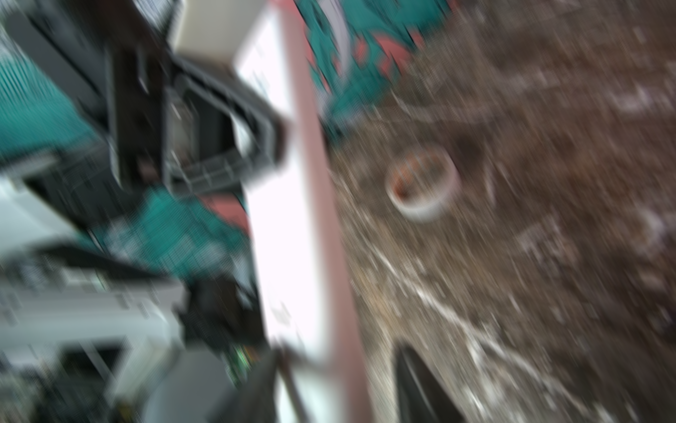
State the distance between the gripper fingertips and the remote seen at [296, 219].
The fingertips are 0.053 metres from the remote seen at [296, 219].
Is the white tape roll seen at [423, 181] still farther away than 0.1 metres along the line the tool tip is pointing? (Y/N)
Y
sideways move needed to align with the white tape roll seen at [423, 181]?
I'd say 0.131 metres right.
